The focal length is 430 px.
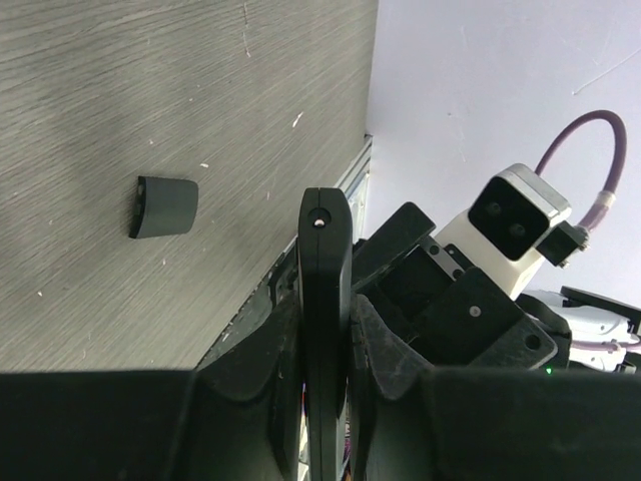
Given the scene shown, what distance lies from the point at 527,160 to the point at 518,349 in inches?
22.68

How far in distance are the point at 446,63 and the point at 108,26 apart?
1.877 ft

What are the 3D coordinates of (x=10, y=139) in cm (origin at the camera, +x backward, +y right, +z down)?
(-18.4, -13.1, -4.2)

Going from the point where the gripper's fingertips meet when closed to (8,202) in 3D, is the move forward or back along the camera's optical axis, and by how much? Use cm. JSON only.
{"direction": "forward", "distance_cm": 4.1}

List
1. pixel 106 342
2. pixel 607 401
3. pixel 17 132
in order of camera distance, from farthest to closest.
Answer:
pixel 106 342, pixel 17 132, pixel 607 401

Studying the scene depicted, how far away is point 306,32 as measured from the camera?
0.427 meters

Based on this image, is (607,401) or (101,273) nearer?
(607,401)

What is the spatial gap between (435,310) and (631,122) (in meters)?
0.591

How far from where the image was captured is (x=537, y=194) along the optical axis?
0.233 metres

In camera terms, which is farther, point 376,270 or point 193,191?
point 193,191

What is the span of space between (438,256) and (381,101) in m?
0.547

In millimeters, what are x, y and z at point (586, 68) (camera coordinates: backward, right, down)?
(-608, 382, -247)

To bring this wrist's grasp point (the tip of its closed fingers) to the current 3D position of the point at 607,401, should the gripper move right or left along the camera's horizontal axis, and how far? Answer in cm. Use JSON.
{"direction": "right", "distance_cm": 2.1}

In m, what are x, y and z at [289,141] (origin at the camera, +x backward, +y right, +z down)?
(-0.457, -0.032, -0.104)

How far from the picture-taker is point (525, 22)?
601 mm

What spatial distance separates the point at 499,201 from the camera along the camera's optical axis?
0.243m

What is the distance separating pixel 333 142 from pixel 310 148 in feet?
0.265

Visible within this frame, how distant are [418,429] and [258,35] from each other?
360mm

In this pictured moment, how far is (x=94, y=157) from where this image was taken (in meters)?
0.227

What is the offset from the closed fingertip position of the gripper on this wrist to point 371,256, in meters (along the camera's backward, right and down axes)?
(-0.092, 0.028, -0.010)

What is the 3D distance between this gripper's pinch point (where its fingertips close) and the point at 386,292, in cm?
11.3

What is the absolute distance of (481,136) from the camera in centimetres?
71.6

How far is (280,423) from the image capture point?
7.0 cm

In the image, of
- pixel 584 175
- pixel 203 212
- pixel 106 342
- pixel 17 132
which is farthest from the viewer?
pixel 584 175

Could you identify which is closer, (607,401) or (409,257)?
(607,401)

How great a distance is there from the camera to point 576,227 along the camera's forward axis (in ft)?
0.776

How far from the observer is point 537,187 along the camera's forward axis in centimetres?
23.7
